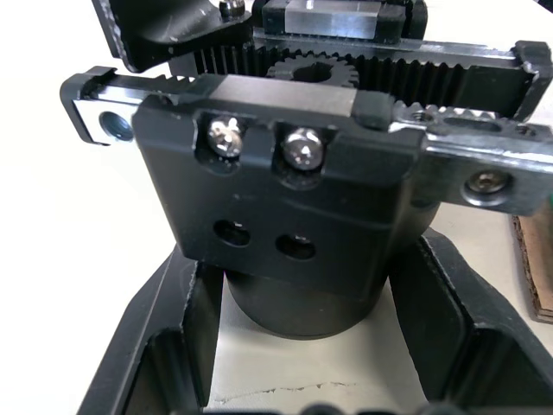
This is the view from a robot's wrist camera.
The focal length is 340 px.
| viewer distance to point (46, 286) (centimetres) | 10.0 |
| point (503, 100) to point (46, 286) straight line (centimetres) | 12.3 |
| distance point (301, 392) to point (251, 403) (centimetres) | 1.2 |
| depth reading for point (52, 239) (centimetres) | 11.1 |
| estimated depth of point (194, 384) (centimetres) | 6.3 |
| Distance (point (193, 288), point (52, 239)) (centimetres) | 7.5 |
| point (251, 403) depth (from camera) (centimetres) | 8.0 |
